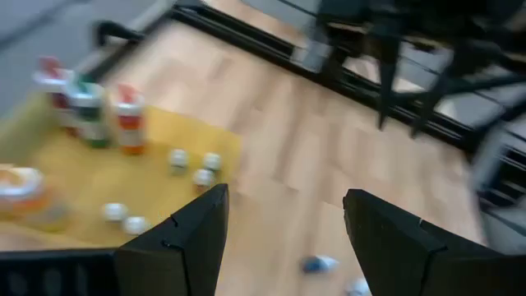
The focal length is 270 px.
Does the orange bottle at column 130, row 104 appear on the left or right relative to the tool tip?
Easy: left.

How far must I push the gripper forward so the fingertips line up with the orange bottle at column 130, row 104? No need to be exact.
The orange bottle at column 130, row 104: 0.21 metres.

